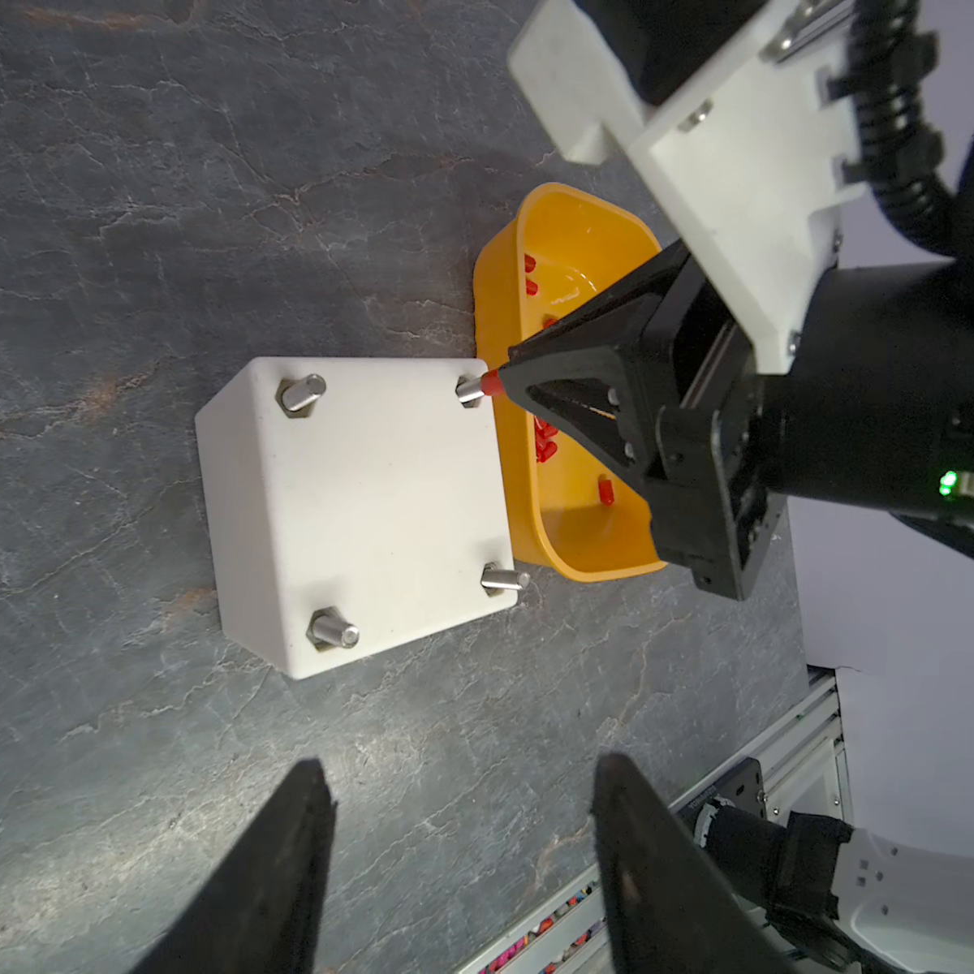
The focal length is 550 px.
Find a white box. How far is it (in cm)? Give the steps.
Location: (356, 495)
Opposite edges: (336, 359), (374, 652)
Apparent size = √((374 − 336)² + (652 − 359)²) = 295 px
Physical size ≈ 10.6 cm
Depth = focal length × physical size / apparent size = 550 × 10.6 / 295 = 19.8 cm
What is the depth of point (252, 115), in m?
0.308
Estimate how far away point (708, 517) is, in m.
0.137
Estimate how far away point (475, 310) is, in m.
0.392
